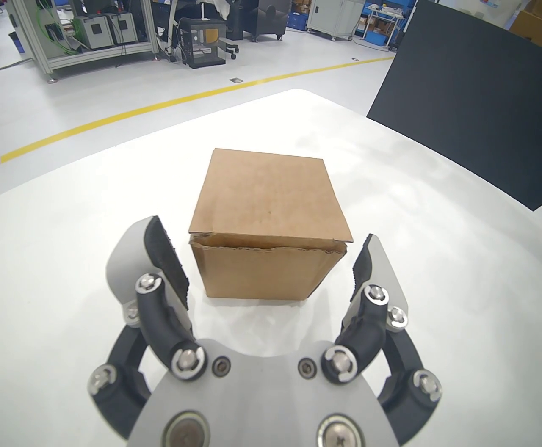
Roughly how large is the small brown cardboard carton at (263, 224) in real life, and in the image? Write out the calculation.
Physical size ≈ 8.0 cm
Opposite edges: (191, 222), (348, 227)
Size in pixels = √((348 - 191)² + (227 - 222)²) = 157 px
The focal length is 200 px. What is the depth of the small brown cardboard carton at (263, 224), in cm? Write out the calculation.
Depth = focal length · physical size / size in pixels = 200 · 8.0 / 157 = 10.2 cm
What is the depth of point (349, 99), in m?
2.29
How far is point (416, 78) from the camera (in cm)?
69.4
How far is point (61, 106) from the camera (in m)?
1.51
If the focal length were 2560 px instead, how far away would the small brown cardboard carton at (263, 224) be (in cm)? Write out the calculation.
Depth = focal length · physical size / size in pixels = 2560 · 8.0 / 157 = 130.4 cm
